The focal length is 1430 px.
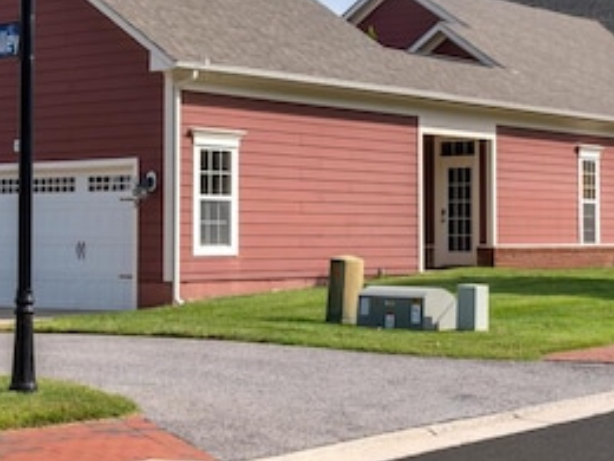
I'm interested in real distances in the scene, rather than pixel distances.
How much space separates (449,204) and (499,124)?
2.53 m

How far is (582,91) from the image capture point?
32.4 metres

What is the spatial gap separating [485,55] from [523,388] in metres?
19.7

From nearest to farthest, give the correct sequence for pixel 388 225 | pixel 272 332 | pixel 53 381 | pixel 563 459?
pixel 563 459 → pixel 53 381 → pixel 272 332 → pixel 388 225

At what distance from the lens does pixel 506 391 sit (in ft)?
42.9

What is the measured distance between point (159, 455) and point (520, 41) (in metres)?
26.4

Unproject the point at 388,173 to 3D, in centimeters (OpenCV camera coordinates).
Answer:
(150, -104, 2626)

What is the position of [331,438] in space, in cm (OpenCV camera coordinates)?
(18, 153, 1065)

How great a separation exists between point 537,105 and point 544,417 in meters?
17.8

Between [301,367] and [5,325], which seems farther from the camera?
[5,325]

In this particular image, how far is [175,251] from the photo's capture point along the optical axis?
2200 centimetres

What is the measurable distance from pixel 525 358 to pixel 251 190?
8.70 metres

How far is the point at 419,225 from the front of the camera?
89.0 ft

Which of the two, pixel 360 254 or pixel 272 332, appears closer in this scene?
pixel 272 332

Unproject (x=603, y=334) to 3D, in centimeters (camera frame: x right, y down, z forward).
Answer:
(357, 125, 1730)

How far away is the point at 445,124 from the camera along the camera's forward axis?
2750 centimetres

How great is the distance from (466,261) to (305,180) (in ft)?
22.7

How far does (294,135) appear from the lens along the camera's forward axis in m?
24.1

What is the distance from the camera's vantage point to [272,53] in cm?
2387

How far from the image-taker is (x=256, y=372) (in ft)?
46.3

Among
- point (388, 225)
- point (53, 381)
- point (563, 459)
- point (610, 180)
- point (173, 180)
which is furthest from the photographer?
point (610, 180)

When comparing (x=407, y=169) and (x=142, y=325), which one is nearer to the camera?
(x=142, y=325)

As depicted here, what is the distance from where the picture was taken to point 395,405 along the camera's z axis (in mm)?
12177
